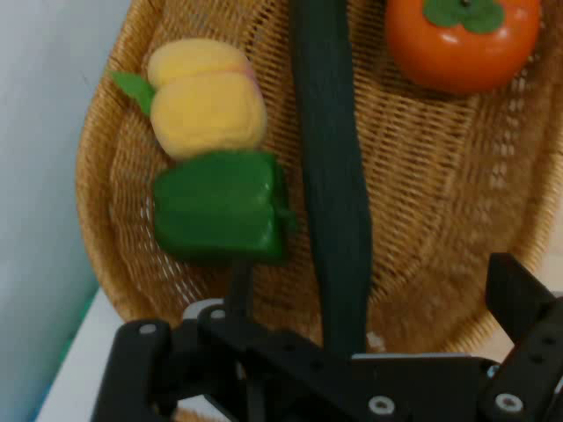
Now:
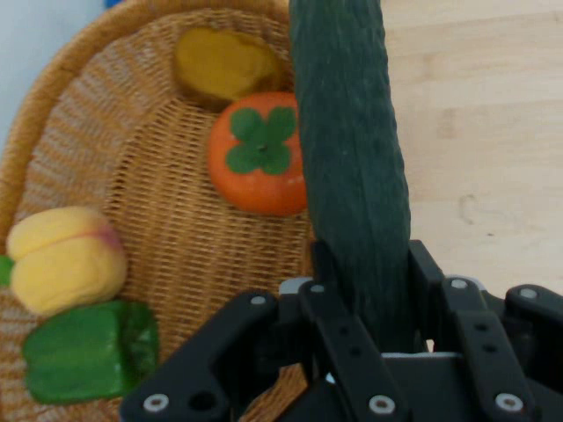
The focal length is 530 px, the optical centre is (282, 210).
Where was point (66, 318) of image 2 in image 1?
[211, 160]
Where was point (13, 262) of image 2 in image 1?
[156, 88]
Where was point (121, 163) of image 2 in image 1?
[258, 15]
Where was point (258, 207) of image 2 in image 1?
[447, 71]
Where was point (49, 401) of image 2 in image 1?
[181, 249]
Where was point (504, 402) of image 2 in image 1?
on the gripper
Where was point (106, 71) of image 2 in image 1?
out of view
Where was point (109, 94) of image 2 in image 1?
out of view
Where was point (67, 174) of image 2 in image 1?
[201, 14]
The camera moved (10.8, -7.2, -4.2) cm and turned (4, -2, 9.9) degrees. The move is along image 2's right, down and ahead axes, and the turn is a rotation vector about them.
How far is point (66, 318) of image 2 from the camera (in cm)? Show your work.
In image 1: (211, 160)
Lens distortion: small
Without the rotation = (211, 160) rotated by (-4, 2, -9.9) degrees = (226, 208)
Parallax in x = 226 - 66 = 160 px
Pixels from centre = 226 - 282 = -56 px
Depth = (focal length · move right - pixels from centre · move ahead) / parallax = (530 · 10.8 - (-56) · (-4.2)) / 160 = (5724 - 235.2) / 160 = 5488.8 / 160 = 34.3 cm
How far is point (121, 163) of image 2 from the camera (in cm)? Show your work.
In image 1: (258, 15)
Lens distortion: small
Without the rotation = (258, 15) rotated by (-4, 2, -9.9) degrees = (248, 61)
Parallax in x = 248 - 121 = 127 px
Pixels from centre = 248 - 282 = -34 px
Depth = (focal length · move right - pixels from centre · move ahead) / parallax = (530 · 10.8 - (-34) · (-4.2)) / 127 = (5724 - 142.8) / 127 = 5581.2 / 127 = 43.9 cm
